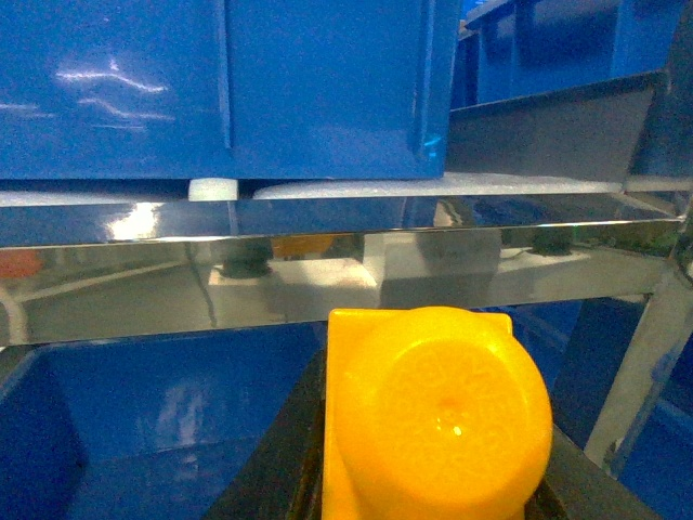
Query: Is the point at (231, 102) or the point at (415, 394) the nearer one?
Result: When the point at (231, 102) and the point at (415, 394) are compared by distance to the camera, the closer is the point at (415, 394).
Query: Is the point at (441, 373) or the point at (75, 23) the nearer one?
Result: When the point at (441, 373) and the point at (75, 23) are compared by distance to the camera, the closer is the point at (441, 373).
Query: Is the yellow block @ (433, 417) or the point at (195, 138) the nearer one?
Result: When the yellow block @ (433, 417) and the point at (195, 138) are compared by distance to the camera, the closer is the yellow block @ (433, 417).
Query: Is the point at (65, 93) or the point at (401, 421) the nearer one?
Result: When the point at (65, 93) and the point at (401, 421) are compared by distance to the camera, the closer is the point at (401, 421).
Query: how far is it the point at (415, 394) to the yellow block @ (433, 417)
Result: The yellow block @ (433, 417) lies at a distance from the point at (415, 394) of about 0.4 centimetres.
